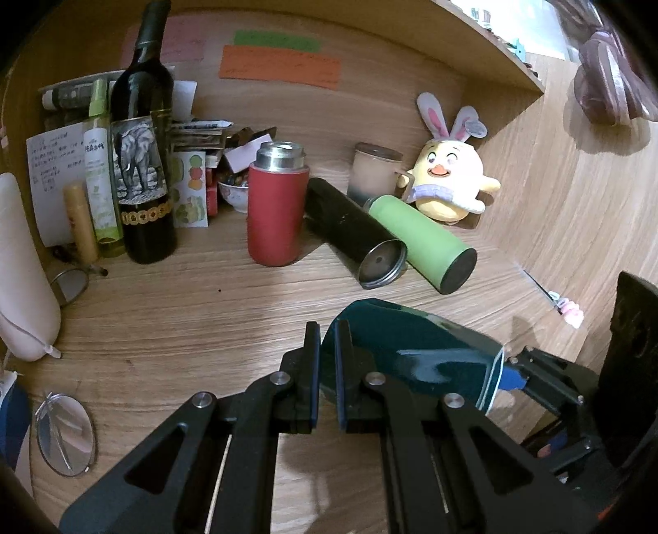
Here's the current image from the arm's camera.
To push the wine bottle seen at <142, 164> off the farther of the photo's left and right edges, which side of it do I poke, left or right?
Left
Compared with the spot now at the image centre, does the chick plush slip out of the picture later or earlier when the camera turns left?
Earlier
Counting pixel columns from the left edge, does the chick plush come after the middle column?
Yes
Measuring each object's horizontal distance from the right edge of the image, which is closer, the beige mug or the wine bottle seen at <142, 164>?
The beige mug
